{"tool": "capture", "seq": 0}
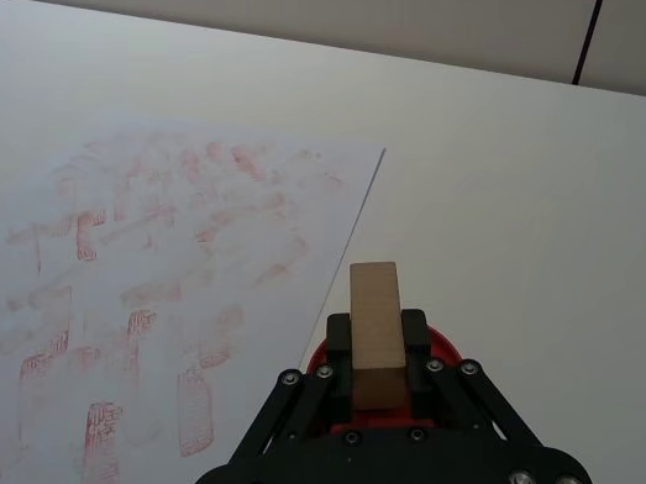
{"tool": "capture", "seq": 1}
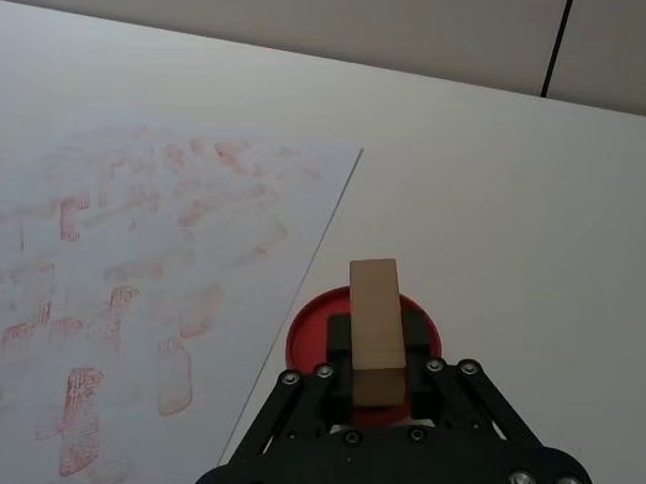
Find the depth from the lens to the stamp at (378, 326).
16.0 centimeters.

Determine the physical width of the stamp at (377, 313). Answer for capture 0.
1.7 centimeters.

